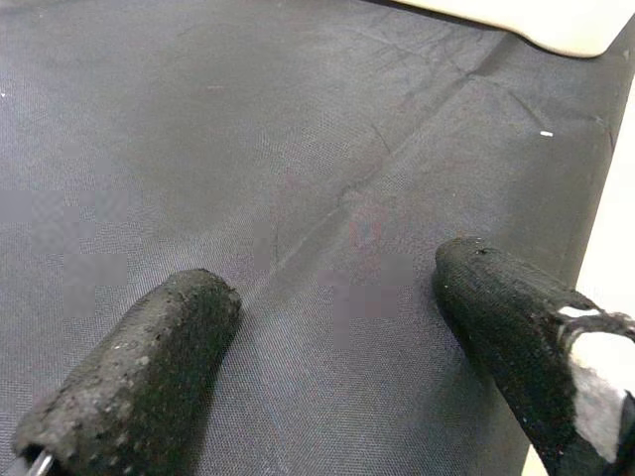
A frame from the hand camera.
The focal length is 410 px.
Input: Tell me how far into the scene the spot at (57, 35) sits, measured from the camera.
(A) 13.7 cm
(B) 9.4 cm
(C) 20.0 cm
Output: C
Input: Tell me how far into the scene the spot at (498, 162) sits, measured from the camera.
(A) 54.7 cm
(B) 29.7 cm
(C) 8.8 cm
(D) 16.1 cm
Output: D
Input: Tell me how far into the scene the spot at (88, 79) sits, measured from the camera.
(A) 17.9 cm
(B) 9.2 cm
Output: A
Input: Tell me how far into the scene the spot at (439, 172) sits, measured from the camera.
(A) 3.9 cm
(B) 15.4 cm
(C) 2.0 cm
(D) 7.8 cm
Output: B
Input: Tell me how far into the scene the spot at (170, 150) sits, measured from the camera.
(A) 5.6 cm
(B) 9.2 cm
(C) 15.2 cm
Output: C
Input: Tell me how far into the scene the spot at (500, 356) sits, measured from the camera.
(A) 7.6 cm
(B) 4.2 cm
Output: A
